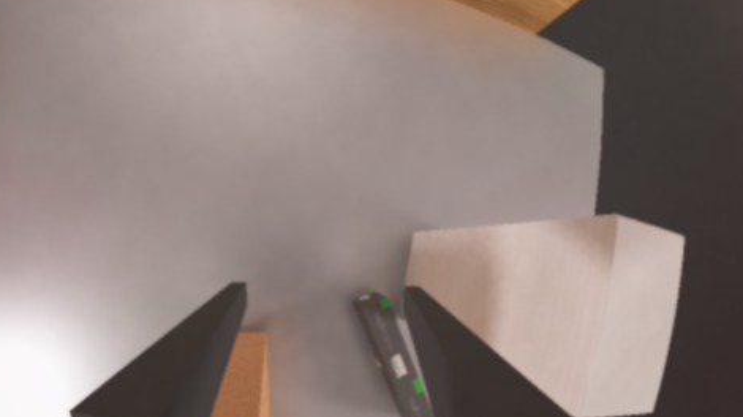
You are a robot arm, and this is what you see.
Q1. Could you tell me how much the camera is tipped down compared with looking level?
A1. About 76°

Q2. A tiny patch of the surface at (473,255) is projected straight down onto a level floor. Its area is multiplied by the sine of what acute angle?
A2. About 0°

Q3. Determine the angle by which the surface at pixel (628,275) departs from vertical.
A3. About 90°

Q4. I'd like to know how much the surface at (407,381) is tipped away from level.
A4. About 0°

